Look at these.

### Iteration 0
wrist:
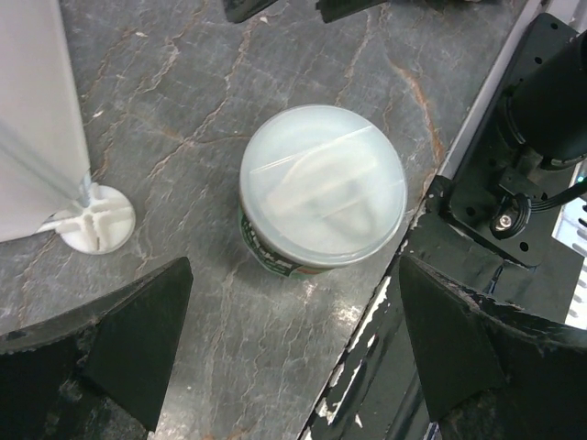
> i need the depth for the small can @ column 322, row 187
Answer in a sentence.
The distance from the camera to the small can @ column 322, row 187 comes out to 0.139 metres.
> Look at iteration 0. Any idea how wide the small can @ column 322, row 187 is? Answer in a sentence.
For the small can @ column 322, row 187, the width is 0.067 metres.

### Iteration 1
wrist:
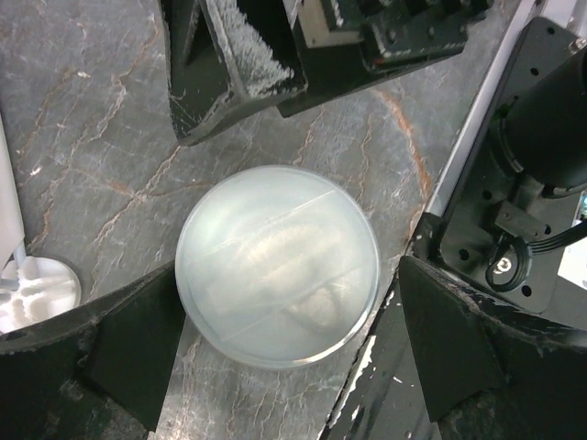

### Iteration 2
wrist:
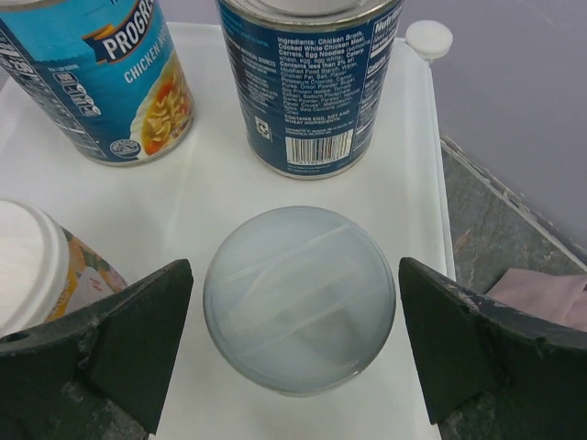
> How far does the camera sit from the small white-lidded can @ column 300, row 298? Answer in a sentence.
By my estimate, the small white-lidded can @ column 300, row 298 is 0.124 metres from the camera.
